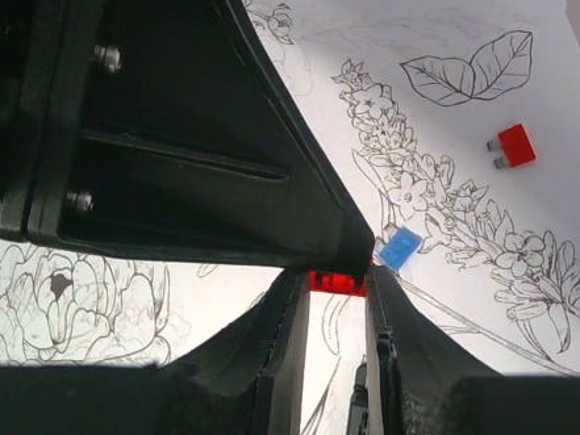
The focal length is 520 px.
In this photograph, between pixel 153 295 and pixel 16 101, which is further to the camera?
pixel 153 295

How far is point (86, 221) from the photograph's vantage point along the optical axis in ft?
0.38

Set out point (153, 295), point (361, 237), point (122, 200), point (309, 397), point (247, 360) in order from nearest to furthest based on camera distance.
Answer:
point (247, 360) < point (122, 200) < point (361, 237) < point (309, 397) < point (153, 295)

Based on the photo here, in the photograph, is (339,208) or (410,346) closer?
(410,346)

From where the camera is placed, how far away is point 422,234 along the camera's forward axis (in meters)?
0.26

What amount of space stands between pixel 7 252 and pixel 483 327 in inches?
11.32

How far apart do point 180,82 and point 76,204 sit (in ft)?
0.11

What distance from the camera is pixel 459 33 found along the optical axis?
25.7cm

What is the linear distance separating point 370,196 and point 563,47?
4.73 inches

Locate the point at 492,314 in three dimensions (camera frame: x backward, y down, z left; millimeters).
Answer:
(-241, 47, -98)

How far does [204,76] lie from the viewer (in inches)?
4.73

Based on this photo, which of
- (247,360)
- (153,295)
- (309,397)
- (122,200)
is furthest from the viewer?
(153,295)

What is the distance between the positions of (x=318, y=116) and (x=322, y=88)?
0.01m

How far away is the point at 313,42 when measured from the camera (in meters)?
0.28

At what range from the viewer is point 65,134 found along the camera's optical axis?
4.06 inches

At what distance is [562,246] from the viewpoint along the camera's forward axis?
23.3 centimetres

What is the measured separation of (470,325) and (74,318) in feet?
0.75

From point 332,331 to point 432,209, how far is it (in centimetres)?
8.1

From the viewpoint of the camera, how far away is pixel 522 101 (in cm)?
24.4

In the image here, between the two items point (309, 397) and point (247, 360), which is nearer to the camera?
point (247, 360)

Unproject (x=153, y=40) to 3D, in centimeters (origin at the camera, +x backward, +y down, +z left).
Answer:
(-11.5, -3.9, 2.9)

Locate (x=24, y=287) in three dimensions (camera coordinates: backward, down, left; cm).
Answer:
(-33.3, 4.3, 16.2)

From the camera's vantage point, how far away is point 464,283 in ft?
0.81
